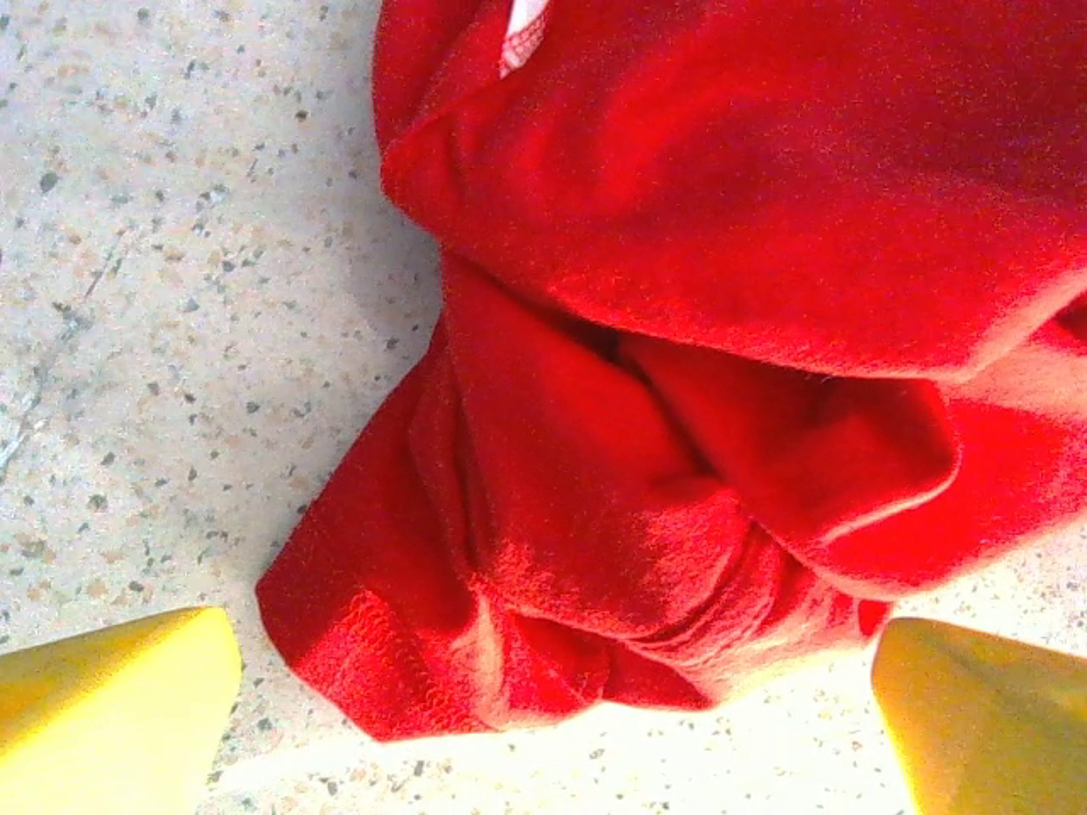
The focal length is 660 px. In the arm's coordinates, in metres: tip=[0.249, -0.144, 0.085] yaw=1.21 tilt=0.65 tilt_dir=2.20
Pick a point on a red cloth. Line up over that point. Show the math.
Red cloth: at (749, 382)
Where the gripper would land: (494, 605)
Gap right in the picture ≈ 0.045 m
Gap up in the picture ≈ 0.040 m
Picture right, in the arm's axes = (cos(yaw), sin(yaw)) = (cos(1.21), sin(1.21)) = (0.353, 0.936)
Picture up, in the arm's axes = (-sin(yaw), cos(yaw)) = (-0.936, 0.353)
Move = gap right × picture right + gap up × picture up = 0.045 × (0.353, 0.936) + 0.040 × (-0.936, 0.353) = (-0.022, 0.056) m
Goal = tip + move = (0.249, -0.144) + (-0.022, 0.056) = (0.227, -0.088) m
Distance to move = √((-0.022)² + 0.056²) = 0.060 m
Lined up already (within 0.02 m)? 0.060 ≥ 0.02, so no
